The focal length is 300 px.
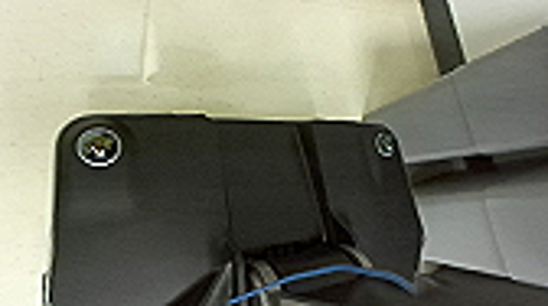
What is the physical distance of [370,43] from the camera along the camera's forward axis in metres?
1.124

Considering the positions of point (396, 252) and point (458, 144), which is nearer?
point (396, 252)

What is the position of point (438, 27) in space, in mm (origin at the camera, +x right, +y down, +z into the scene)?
(697, -532, 1251)

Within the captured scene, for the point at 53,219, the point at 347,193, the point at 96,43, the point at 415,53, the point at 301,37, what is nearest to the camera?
the point at 53,219

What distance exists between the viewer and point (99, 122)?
0.421 meters

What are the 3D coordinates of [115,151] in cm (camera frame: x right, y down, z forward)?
(-22.2, -0.3, 41.7)

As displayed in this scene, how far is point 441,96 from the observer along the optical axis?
0.787m

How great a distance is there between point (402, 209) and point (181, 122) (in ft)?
1.560

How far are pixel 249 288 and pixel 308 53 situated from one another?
2.609 ft

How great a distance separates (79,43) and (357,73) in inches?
33.11

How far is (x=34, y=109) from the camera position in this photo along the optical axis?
2.039ft

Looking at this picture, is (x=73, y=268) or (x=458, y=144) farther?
(x=458, y=144)

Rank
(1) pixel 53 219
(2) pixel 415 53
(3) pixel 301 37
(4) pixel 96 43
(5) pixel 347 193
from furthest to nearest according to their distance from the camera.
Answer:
1. (2) pixel 415 53
2. (3) pixel 301 37
3. (4) pixel 96 43
4. (5) pixel 347 193
5. (1) pixel 53 219

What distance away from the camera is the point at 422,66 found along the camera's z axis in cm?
124.0

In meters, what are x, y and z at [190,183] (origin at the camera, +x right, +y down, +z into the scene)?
(-0.126, 0.047, 0.453)

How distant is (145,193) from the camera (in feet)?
1.403

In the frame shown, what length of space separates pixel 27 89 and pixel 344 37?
3.073 feet

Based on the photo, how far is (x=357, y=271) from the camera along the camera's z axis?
0.379 meters

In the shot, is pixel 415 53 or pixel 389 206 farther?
pixel 415 53

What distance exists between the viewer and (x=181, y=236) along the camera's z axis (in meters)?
0.429

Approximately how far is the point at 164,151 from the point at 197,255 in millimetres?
163

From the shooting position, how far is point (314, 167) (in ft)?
1.858

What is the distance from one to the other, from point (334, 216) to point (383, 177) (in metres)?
0.159
